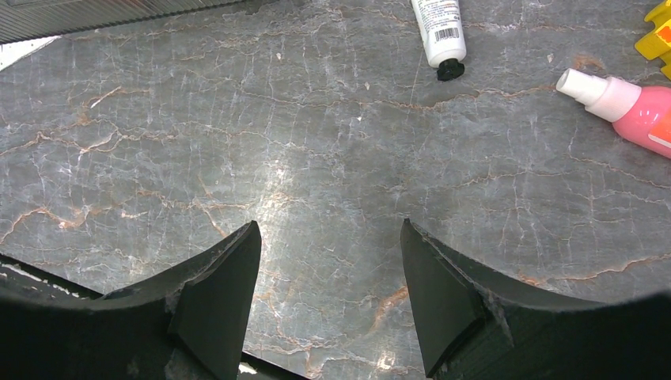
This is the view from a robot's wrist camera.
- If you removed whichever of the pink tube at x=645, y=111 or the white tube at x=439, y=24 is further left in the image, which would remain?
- The pink tube.
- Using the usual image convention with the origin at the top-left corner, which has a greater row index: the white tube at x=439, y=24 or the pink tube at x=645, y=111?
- The pink tube.
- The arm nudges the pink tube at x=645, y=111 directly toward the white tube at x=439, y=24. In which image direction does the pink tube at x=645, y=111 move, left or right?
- Left.
